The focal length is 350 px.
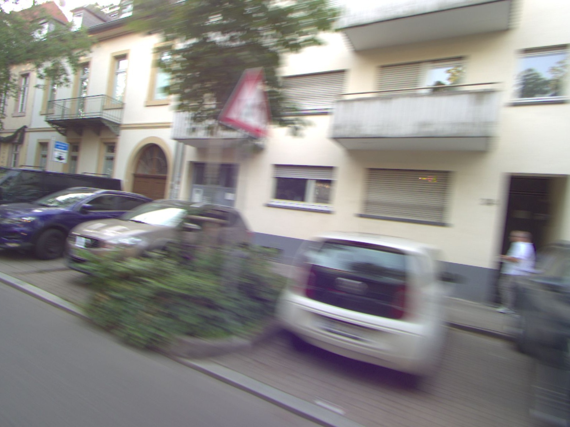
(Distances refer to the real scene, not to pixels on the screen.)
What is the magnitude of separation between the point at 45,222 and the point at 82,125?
9.56m

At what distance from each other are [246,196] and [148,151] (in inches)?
261

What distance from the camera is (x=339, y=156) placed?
10157 millimetres

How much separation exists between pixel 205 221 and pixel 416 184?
6386 mm

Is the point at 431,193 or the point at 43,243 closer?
the point at 43,243

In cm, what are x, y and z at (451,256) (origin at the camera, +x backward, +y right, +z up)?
(-863, 396, -98)

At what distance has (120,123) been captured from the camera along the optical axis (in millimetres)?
14915

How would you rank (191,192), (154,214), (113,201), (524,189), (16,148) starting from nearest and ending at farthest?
(154,214)
(113,201)
(524,189)
(191,192)
(16,148)

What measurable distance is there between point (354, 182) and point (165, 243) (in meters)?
6.03

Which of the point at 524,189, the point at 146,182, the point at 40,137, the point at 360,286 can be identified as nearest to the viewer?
the point at 360,286

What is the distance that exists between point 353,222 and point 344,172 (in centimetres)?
139

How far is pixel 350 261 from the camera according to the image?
478 cm

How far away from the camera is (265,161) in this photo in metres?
11.3

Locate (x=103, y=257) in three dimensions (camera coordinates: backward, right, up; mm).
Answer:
(-4759, -2535, -588)

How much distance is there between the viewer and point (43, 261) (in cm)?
719

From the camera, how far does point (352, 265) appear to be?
4.73 m

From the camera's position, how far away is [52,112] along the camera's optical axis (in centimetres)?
1759

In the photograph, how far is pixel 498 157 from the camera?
8.39m

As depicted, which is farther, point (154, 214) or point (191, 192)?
point (191, 192)

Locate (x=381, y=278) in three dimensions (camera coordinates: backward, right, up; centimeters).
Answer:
(-370, 100, -65)

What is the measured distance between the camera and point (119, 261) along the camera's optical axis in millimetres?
5523

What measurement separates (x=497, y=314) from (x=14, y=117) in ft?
80.4
